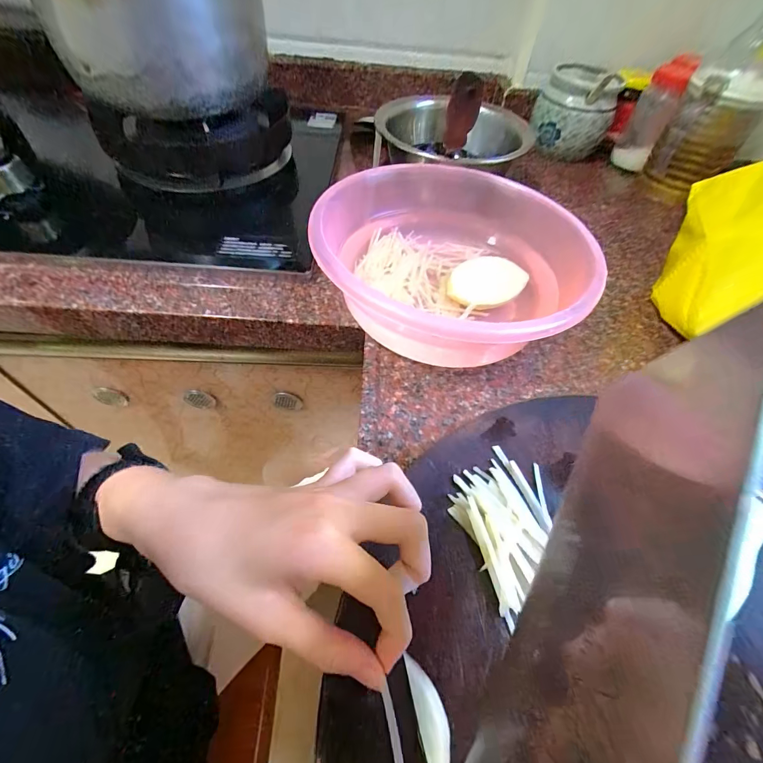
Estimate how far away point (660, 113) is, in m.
0.528
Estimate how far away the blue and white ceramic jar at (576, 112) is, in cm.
57.5
